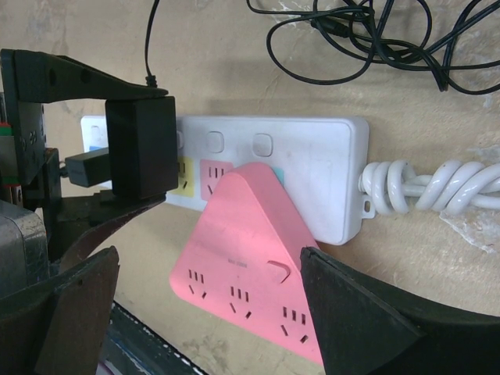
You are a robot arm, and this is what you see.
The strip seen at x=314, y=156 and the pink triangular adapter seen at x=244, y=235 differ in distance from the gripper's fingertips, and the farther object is the strip.
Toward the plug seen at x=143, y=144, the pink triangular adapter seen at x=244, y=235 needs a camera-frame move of 68 millimetres left, 61 millimetres up and 17 millimetres forward.
